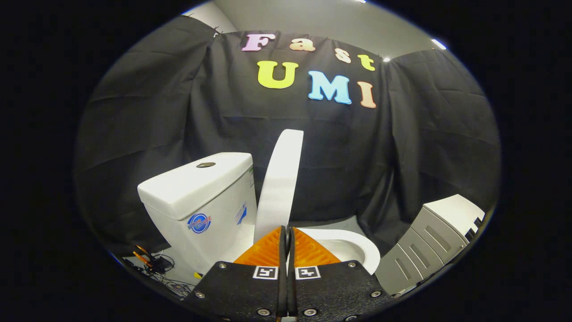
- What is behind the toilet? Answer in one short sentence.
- A black cloth backdrop hangs behind the toilet.
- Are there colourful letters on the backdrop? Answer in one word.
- Yes
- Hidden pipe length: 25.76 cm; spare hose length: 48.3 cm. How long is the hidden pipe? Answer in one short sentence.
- The hidden pipe is 25.76 cm long.
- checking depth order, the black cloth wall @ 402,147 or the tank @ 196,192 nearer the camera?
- the tank
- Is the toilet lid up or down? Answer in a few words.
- The lid is up.
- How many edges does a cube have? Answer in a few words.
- Twelve edges.
